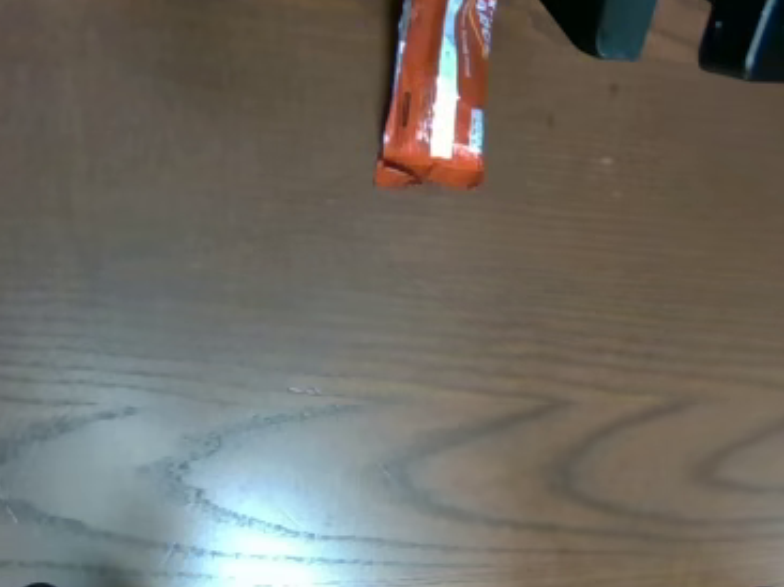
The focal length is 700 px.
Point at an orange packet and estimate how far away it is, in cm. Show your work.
Location: (435, 121)
Edge pixels: (395, 87), (484, 94)
Size in the image = sqrt((484 - 395)**2 + (94 - 87)**2) = 89 px
Real size ~ 4.0 cm
Depth = focal length * real size / size in the image = 700 * 4.0 / 89 = 31.5 cm
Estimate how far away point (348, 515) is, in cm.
37.0
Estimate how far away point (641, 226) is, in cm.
37.1
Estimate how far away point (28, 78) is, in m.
0.288
